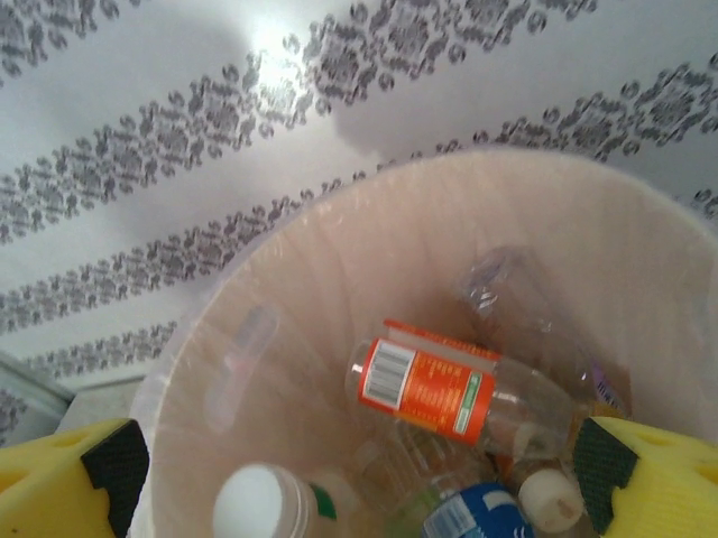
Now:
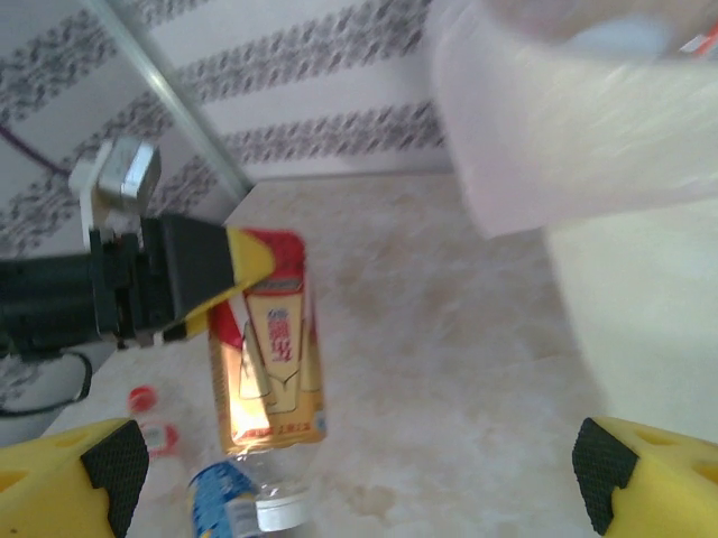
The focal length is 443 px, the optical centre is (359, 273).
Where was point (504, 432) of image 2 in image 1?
out of view
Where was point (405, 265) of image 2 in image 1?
hidden
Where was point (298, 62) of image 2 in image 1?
[84, 295]
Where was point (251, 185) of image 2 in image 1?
[71, 396]
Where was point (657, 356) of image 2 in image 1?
out of view
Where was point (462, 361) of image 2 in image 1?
out of view
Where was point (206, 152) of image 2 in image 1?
[6, 382]
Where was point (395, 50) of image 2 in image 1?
[176, 279]
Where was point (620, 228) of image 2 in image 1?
out of view
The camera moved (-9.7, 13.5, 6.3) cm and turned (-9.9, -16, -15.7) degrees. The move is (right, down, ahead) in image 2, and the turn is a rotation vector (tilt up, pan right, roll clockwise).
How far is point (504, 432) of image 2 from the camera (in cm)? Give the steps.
In image 1: out of view, so can't triangulate
Estimated depth ≈ 35.5 cm
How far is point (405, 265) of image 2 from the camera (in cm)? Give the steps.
In image 1: hidden, so can't triangulate
Estimated depth ≈ 53.5 cm
